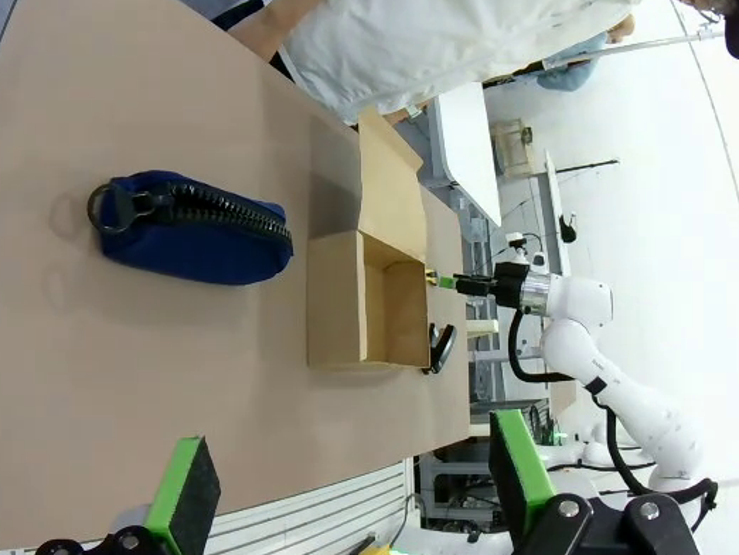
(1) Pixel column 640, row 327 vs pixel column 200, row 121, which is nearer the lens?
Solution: pixel column 200, row 121
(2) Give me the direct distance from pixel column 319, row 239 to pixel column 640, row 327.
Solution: ~3979 mm
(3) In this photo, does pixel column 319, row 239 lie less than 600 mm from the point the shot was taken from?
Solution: no
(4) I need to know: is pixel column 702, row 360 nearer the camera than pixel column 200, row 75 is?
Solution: no
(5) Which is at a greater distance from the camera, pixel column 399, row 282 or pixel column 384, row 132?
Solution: pixel column 399, row 282
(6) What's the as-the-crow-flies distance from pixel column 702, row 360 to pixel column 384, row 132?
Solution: ~4018 mm
